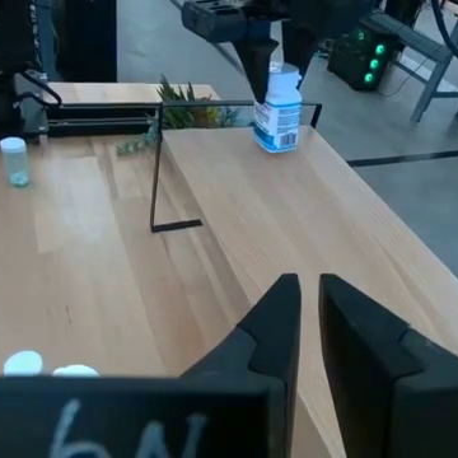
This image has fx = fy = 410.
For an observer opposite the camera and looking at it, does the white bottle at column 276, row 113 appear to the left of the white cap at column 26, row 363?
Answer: yes
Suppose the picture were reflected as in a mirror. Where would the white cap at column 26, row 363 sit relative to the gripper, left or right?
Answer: right
